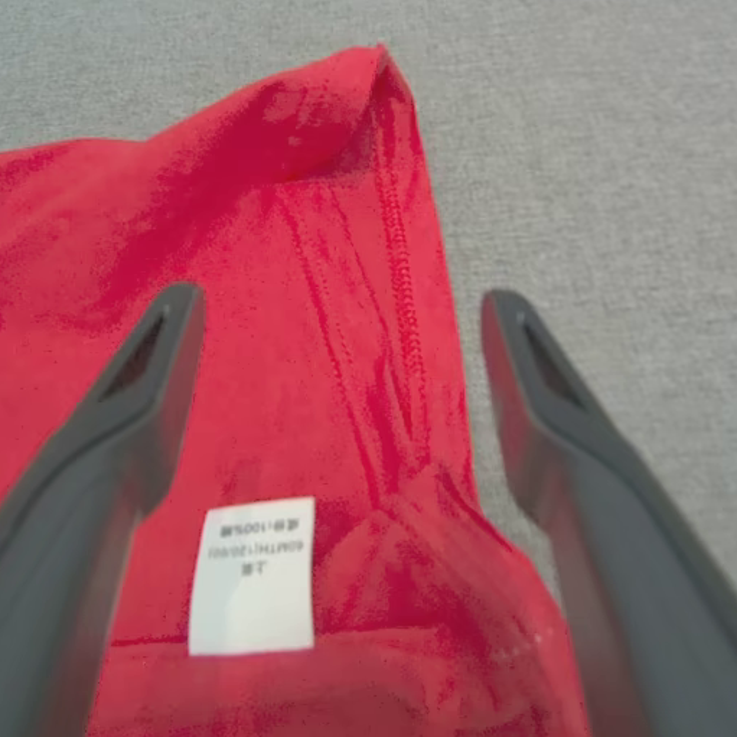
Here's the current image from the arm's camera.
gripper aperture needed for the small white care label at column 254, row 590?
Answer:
Just about 0.025 m.
